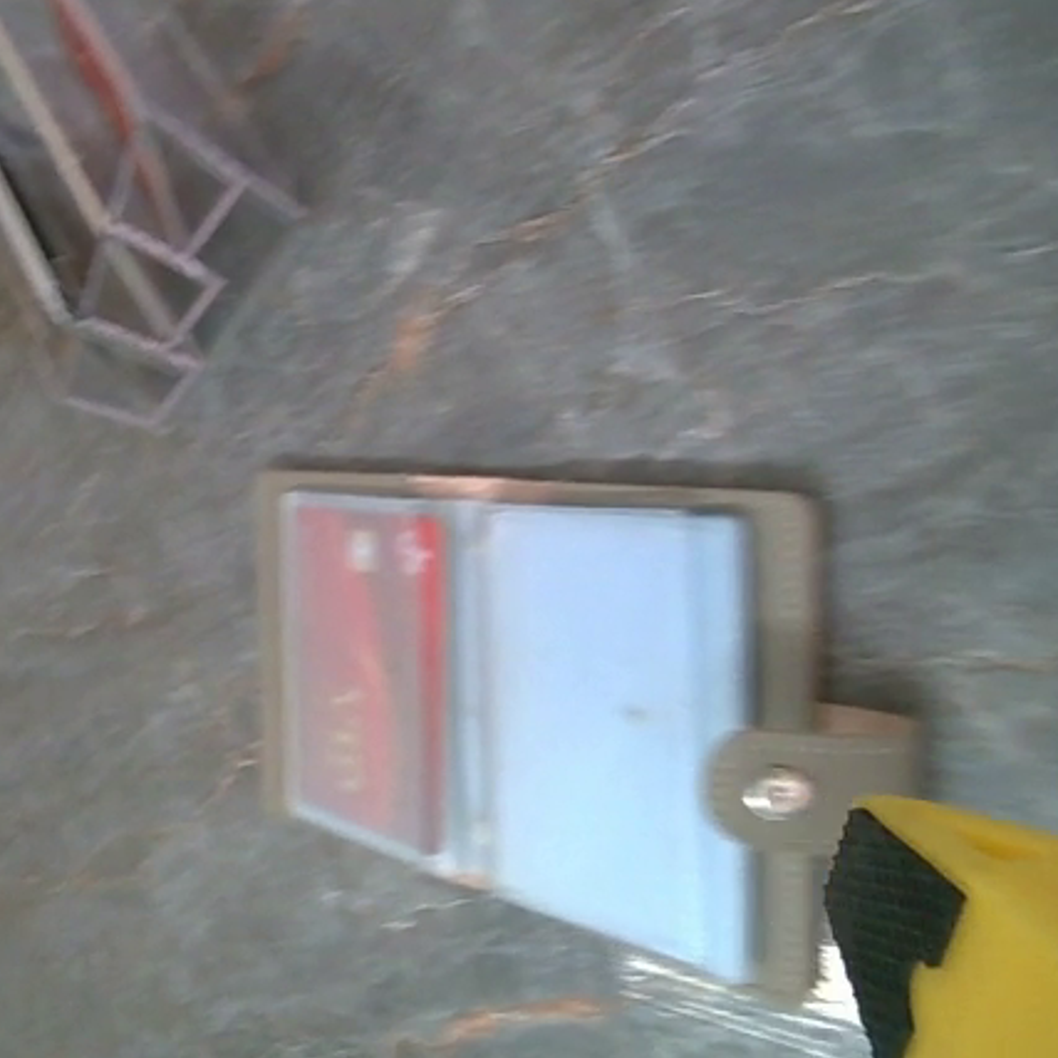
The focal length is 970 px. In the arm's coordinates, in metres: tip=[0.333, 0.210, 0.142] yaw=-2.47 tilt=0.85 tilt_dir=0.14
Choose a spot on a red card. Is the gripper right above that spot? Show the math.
Red card: pixel (365, 680)
Spot straight below the gripper: (848, 629)
Gap right in the image ≈ -0.118 m
Gap up in the image ≈ -0.031 m
Image right, in the arm's axes = (cos(yaw), sin(yaw)) = (cos(-2.47), sin(-2.47)) = (-0.783, -0.622)
Image up, in the arm's axes = (-sin(yaw), cos(yaw)) = (0.622, -0.783)
Move = gap right × image right + gap up × image up = -0.118 × (-0.783, -0.622) + (-0.031) × (0.622, -0.783) = (0.073, 0.098) m
New position = tip + move = (0.333, 0.210) + (0.073, 0.098) = (0.406, 0.308) m
Length of the move = √(0.073² + 0.098²) = 0.122 m
Lined up (within 0.02 m)? 0.122 ≥ 0.02, so no
